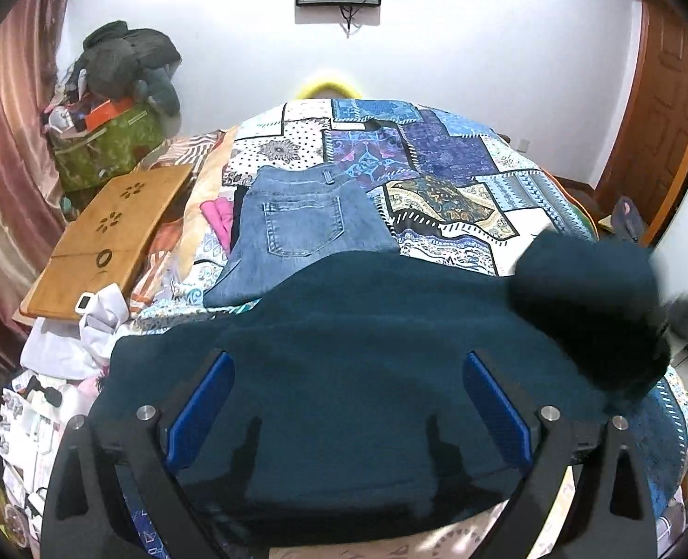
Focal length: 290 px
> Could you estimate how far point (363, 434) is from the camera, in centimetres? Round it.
Looks like 17 cm.
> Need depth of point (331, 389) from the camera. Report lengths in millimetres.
The camera is 190 mm from point (331, 389).
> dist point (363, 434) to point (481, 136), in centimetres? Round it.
Roughly 74 cm in a straight line.
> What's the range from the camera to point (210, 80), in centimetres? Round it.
Looks like 115 cm.
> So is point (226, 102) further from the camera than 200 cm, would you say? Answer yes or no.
no
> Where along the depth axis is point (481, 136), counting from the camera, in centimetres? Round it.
About 62 cm.
